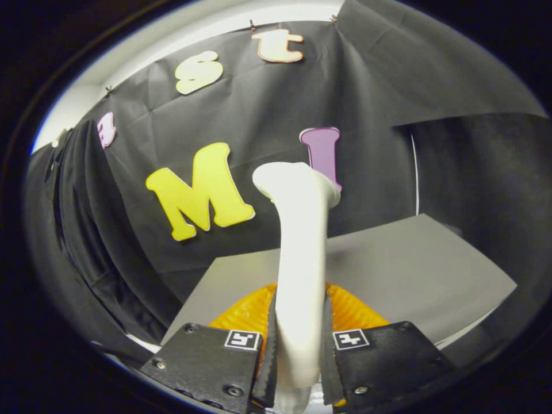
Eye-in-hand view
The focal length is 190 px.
Q1. What's the distance to the spot at pixel x=447, y=231 from the camera position? (Unit: centimetres) Round it.
A1. 24 cm

Q2. Distance of the spot at pixel x=270, y=236 from the lens? (Unit: centimetres) Round it.
A2. 67 cm

Q3. What is the depth value of the spot at pixel x=315, y=138? (Unit: centimetres) Round it.
A3. 55 cm

Q4. Work out how far the spot at pixel x=229, y=269 is from the camera's viewpoint. (Unit: centimetres) Round it.
A4. 39 cm

